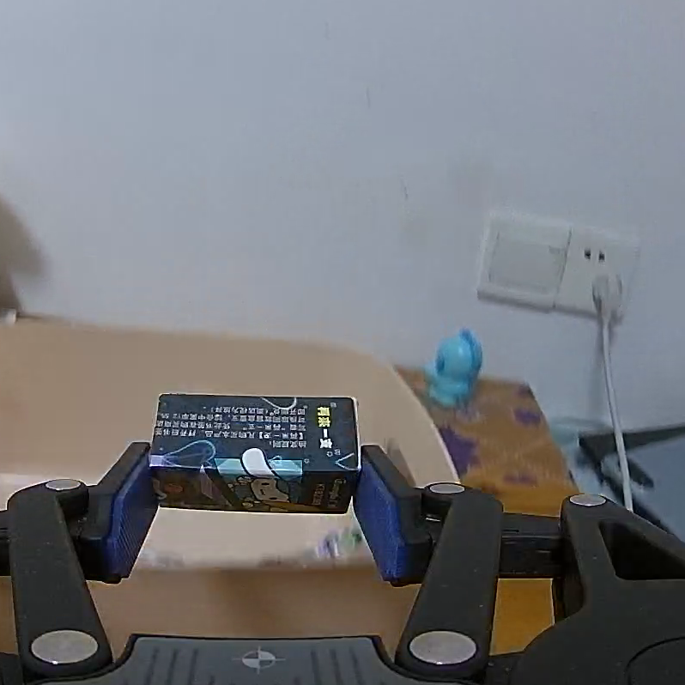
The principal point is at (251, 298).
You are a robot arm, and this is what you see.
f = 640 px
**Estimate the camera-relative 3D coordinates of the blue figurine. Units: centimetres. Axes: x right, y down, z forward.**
17.4, 5.7, 55.6

